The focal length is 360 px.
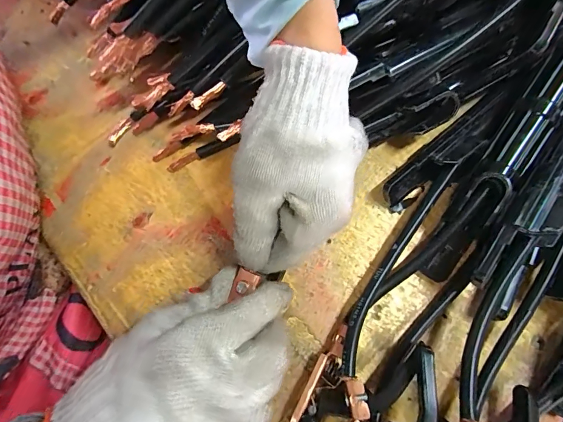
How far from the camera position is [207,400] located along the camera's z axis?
0.183 meters

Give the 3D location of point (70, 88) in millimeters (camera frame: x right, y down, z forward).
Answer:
(-186, -108, 322)

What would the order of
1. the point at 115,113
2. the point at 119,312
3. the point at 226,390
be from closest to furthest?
the point at 226,390, the point at 119,312, the point at 115,113

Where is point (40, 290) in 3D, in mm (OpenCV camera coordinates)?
(-206, 68, 313)

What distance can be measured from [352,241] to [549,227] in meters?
0.126

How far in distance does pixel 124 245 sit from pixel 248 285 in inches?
4.75

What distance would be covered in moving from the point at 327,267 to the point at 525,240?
13.1 cm

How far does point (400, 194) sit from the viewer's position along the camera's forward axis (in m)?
0.284

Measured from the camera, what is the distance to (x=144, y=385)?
18.4cm

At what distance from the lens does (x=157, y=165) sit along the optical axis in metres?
0.300

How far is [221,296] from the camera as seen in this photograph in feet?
0.731

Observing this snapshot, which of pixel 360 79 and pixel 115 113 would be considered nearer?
pixel 360 79

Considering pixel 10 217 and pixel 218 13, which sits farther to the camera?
pixel 218 13

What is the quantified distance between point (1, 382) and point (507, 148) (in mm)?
462

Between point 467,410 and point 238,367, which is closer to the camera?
point 238,367

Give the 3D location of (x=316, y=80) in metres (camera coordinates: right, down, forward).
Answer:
(0.017, -0.063, 0.174)

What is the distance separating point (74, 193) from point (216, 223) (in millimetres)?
118

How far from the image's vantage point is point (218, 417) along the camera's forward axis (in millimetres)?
186

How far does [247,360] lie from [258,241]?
64 mm

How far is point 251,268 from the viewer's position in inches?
8.63

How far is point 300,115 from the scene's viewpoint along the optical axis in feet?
0.579

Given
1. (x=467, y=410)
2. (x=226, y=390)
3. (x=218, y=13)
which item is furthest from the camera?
(x=218, y=13)

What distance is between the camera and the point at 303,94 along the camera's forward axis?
0.176m
